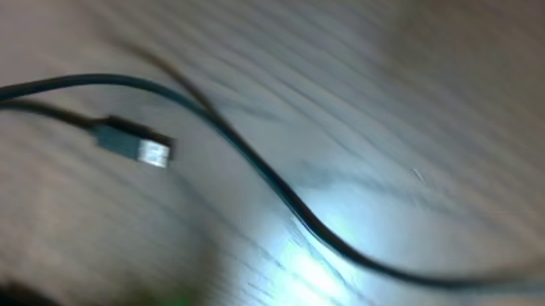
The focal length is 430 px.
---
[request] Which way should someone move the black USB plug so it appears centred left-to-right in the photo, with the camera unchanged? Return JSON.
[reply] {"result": "right"}
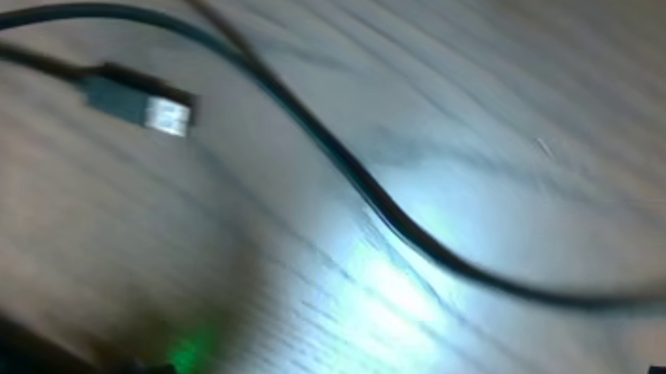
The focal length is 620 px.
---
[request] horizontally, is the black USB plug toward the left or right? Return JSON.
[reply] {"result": "left"}
